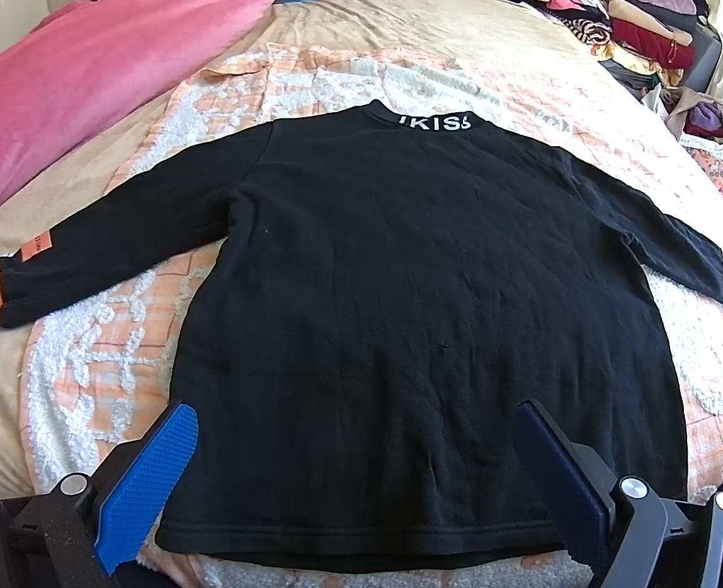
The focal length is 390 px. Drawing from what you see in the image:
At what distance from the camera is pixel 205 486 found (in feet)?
0.666

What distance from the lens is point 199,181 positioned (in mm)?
351

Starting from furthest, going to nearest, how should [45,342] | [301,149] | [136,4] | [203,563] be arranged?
1. [136,4]
2. [301,149]
3. [45,342]
4. [203,563]

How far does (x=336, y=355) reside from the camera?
25.4 cm

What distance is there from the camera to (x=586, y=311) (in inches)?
11.44

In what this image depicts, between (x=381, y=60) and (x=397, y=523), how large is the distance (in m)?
0.668

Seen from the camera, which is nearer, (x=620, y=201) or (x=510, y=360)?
(x=510, y=360)

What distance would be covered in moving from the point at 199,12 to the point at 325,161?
50.7cm

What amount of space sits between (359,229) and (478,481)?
0.714 ft

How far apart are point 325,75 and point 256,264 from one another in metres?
0.407

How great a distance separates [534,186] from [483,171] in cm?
6.0

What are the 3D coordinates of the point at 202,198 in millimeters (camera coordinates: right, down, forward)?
(-149, -91, 338)

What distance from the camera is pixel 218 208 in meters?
0.328

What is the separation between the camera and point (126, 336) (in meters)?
0.259

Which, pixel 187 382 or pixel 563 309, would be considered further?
pixel 563 309

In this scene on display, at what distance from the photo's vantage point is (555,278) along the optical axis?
31.2cm

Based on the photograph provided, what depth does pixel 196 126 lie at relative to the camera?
1.451 feet

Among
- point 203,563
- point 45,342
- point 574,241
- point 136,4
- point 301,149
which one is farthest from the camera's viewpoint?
point 136,4

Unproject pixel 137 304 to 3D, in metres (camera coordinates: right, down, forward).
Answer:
(-0.183, 0.008, 0.281)

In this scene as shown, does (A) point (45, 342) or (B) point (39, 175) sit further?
(B) point (39, 175)

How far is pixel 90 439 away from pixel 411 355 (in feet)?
0.784

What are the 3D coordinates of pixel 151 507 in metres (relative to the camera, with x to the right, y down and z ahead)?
(-0.053, 0.054, 0.077)

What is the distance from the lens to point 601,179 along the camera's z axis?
1.355 ft
